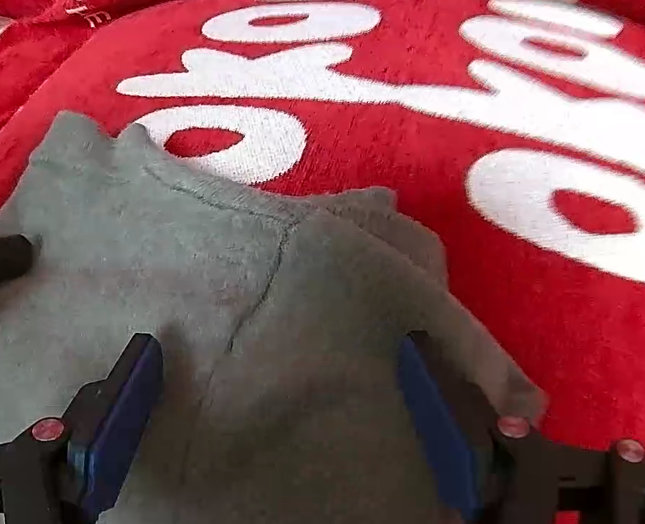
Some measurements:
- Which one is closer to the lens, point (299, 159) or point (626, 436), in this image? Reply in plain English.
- Point (626, 436) is nearer the lens.
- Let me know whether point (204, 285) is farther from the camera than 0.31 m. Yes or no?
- No
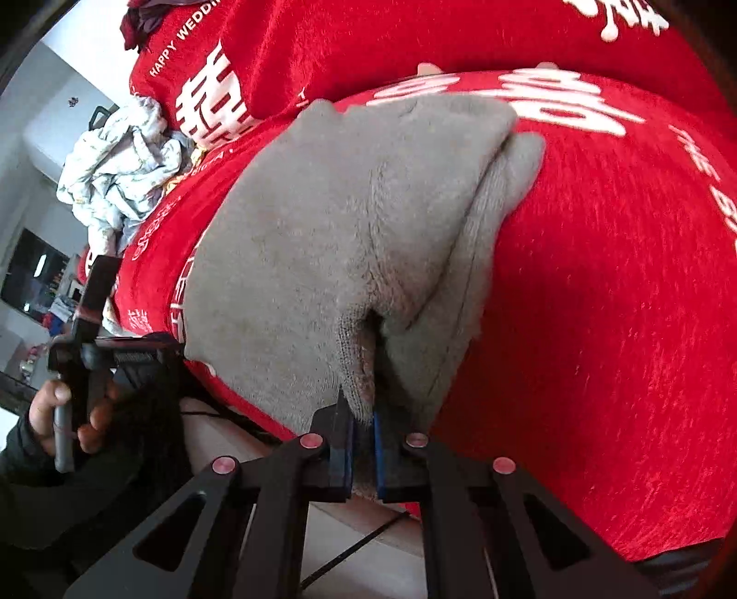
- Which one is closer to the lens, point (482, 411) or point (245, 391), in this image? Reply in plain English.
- Point (482, 411) is nearer the lens.
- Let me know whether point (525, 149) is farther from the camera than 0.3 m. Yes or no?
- No
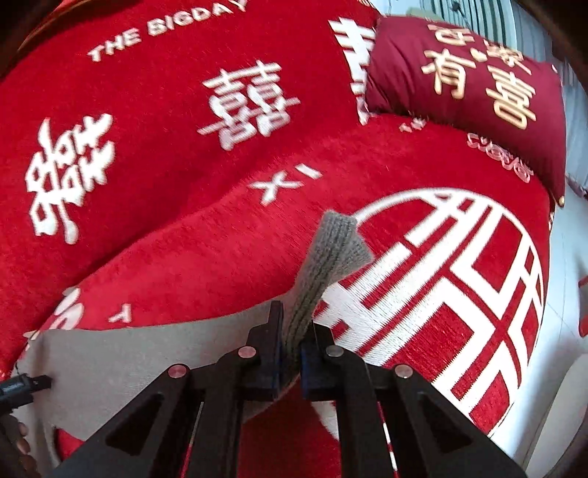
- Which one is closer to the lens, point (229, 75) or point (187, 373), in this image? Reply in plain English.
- Point (187, 373) is nearer the lens.
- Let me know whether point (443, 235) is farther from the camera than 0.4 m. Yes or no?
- No
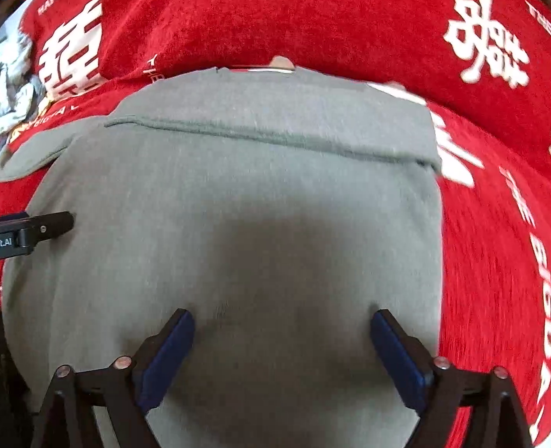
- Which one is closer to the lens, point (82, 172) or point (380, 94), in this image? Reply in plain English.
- Point (82, 172) is nearer the lens.
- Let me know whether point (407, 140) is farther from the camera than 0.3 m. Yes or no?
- No
